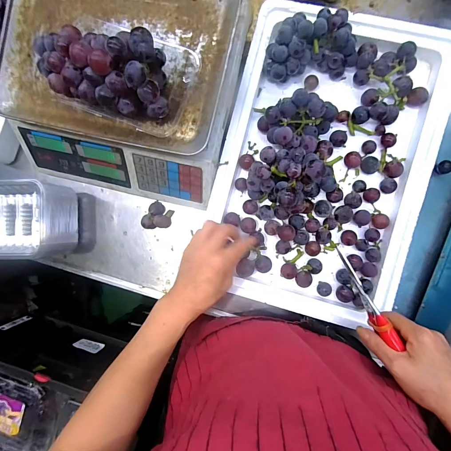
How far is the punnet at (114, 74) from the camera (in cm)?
34.1
